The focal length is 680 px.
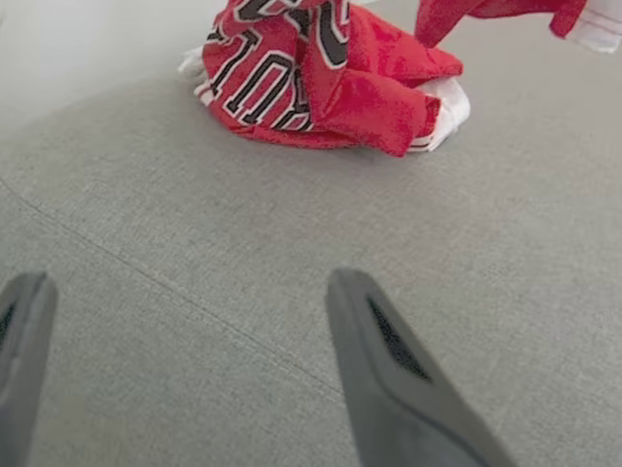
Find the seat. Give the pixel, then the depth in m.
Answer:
[561, 301], 0.418 m

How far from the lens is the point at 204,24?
845mm

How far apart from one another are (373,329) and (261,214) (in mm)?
315

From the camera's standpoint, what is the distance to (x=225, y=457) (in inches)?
13.72

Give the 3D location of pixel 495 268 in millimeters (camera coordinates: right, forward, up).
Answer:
(105, 423, -20)

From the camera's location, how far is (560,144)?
58.7cm

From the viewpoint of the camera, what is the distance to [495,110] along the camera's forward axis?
2.010 ft

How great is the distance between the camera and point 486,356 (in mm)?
369

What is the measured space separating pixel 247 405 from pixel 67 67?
435 mm

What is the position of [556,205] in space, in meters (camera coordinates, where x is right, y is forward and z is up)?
(0.164, 0.501, 0.019)

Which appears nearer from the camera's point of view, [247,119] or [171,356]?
[171,356]

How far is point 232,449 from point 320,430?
0.157 feet

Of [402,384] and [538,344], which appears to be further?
[538,344]

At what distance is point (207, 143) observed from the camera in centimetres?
44.8

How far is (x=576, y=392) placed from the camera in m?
0.37

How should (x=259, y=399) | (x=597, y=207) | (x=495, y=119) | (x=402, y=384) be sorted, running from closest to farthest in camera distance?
1. (x=402, y=384)
2. (x=259, y=399)
3. (x=597, y=207)
4. (x=495, y=119)

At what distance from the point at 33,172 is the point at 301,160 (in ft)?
0.57

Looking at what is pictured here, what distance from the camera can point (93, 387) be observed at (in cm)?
37.0
